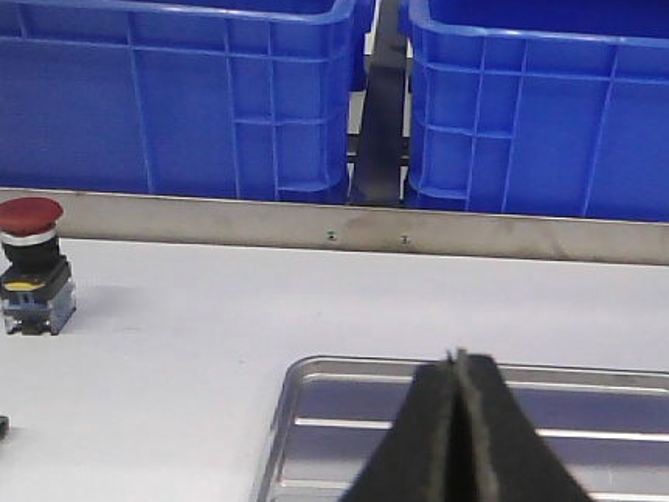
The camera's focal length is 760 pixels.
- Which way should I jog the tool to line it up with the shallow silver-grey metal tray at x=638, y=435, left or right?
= right
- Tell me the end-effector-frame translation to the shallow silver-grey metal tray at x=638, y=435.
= right: 10.2 centimetres, down: 19.2 centimetres and forward: 25.0 centimetres
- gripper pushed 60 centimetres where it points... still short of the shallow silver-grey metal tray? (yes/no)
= no
